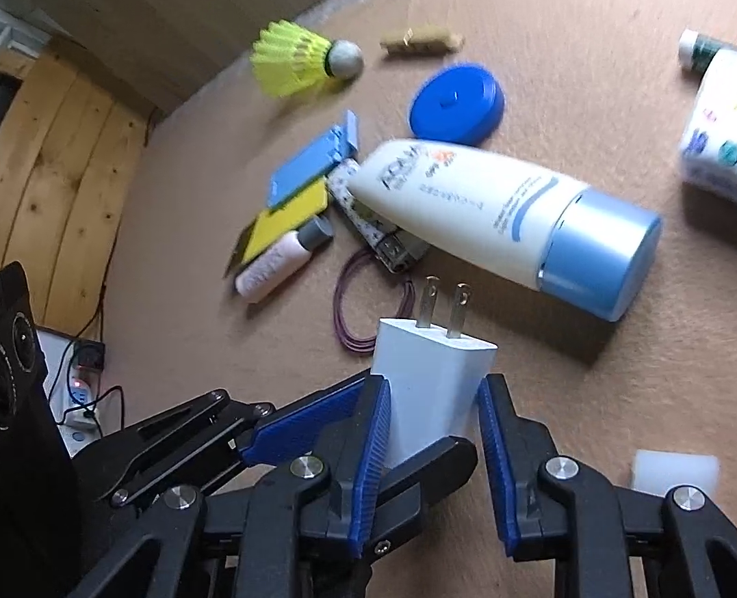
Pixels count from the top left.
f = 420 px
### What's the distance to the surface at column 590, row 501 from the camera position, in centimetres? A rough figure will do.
About 6 cm

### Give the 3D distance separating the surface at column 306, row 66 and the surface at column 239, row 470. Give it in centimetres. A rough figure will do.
About 26 cm

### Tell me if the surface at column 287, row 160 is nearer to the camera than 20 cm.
No

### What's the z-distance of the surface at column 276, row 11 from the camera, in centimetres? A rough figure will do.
About 37 cm

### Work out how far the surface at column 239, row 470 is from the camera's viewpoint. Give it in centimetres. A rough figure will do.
About 14 cm

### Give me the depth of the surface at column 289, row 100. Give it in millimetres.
About 321 mm

